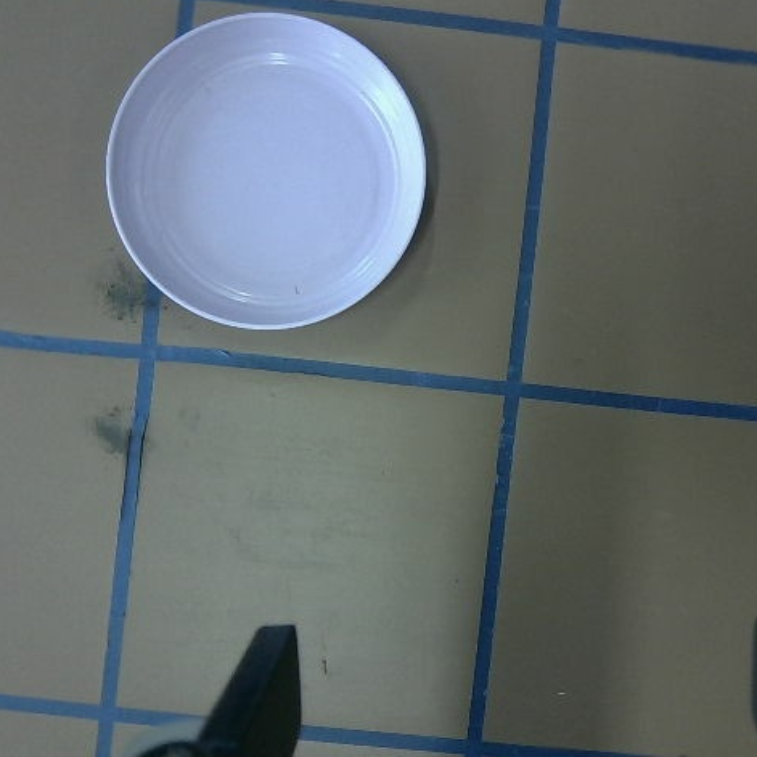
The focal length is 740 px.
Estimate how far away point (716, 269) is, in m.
0.49
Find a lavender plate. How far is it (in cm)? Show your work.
Pixel: (265, 171)
Edges: (105, 171), (426, 171)
Size in pixels = 426 - 105 = 321 px
Real size ≈ 19.9 cm
Depth = focal length * real size / size in pixels = 740 * 19.9 / 321 = 45.9 cm
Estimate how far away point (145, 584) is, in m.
0.48
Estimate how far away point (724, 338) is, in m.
0.49
